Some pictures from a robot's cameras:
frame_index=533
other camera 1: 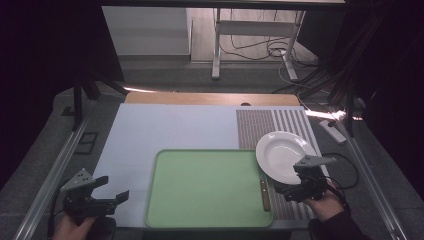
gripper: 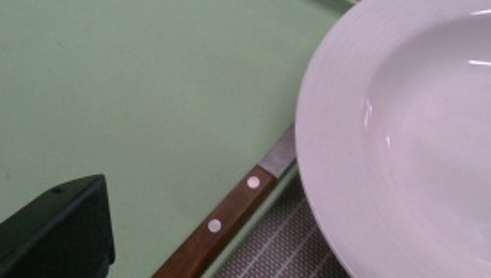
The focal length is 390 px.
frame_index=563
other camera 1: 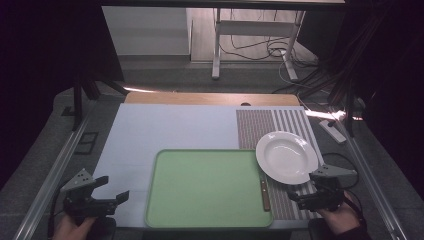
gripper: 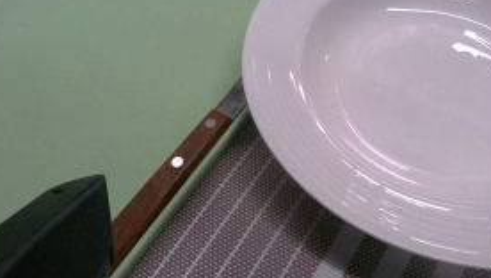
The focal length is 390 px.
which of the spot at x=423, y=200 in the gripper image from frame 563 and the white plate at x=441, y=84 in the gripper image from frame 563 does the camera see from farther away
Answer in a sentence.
The white plate at x=441, y=84 in the gripper image from frame 563 sits farther back.
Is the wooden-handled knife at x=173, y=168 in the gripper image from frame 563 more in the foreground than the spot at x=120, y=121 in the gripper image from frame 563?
Yes
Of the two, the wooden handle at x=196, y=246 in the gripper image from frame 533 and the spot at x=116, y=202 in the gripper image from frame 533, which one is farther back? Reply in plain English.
The spot at x=116, y=202 in the gripper image from frame 533, by depth.
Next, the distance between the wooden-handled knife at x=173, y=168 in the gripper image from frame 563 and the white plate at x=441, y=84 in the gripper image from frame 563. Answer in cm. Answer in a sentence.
I'd say 15.6 centimeters.
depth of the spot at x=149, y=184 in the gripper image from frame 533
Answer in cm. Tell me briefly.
Maybe 20.3 centimeters.
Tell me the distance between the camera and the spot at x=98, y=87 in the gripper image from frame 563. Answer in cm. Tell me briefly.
Roughly 24.3 centimeters from the viewpoint.
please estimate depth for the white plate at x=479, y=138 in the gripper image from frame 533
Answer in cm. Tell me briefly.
Looks like 19.2 centimeters.
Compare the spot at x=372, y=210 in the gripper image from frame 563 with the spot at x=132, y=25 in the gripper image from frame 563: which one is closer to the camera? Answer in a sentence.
The closer one is the spot at x=372, y=210 in the gripper image from frame 563.
